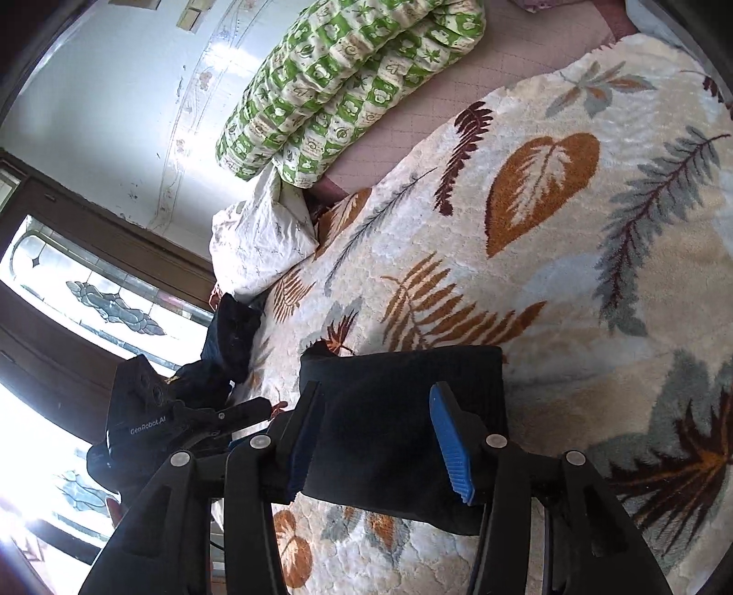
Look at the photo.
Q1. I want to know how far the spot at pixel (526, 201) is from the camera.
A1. 22.1 cm.

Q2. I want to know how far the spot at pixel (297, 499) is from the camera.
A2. 28.6 cm.

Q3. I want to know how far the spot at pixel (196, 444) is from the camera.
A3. 18.8 cm.

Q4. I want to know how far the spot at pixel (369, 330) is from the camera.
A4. 32.7 cm.

